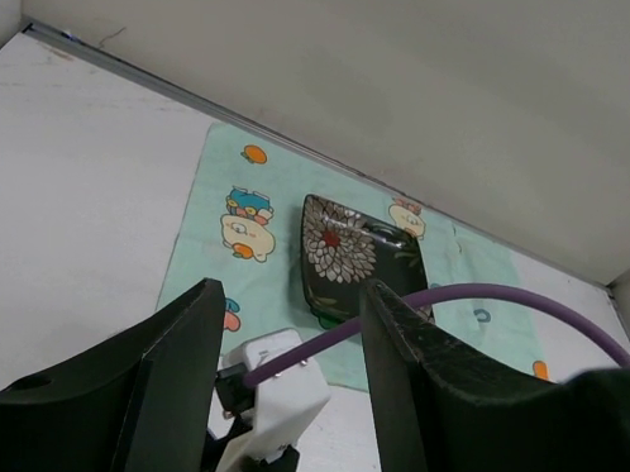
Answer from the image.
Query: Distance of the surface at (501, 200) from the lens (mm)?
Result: 878 millimeters
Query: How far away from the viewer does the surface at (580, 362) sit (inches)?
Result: 30.7 inches
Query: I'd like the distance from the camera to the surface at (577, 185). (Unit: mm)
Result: 849 millimeters
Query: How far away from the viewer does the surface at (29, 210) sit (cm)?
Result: 48.4 centimeters
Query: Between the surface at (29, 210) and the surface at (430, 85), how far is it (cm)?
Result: 54.7 centimeters
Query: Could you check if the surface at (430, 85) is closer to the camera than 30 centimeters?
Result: no
